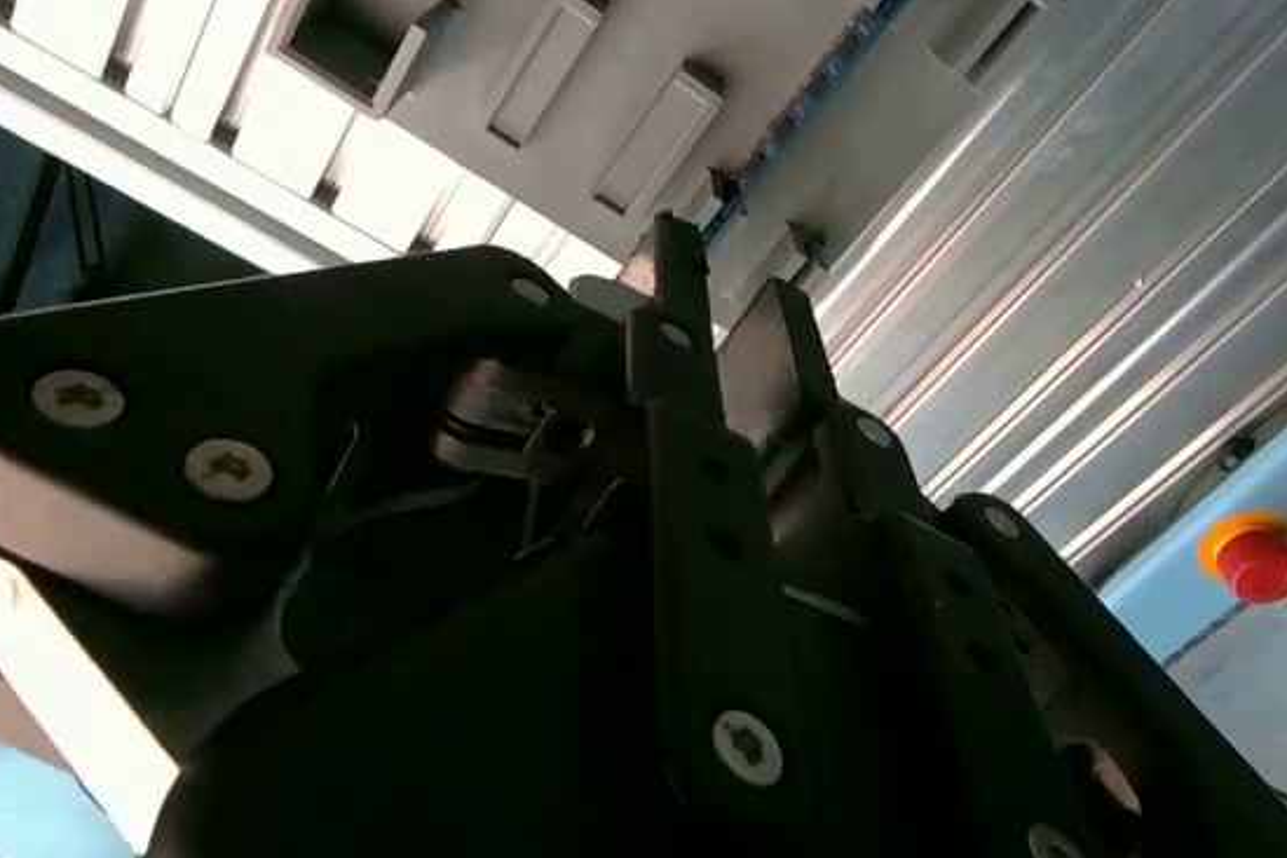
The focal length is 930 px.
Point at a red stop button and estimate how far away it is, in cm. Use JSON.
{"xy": [1257, 556], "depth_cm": 35.9}
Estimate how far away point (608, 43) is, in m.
0.306
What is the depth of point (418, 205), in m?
0.347
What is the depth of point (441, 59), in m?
0.312
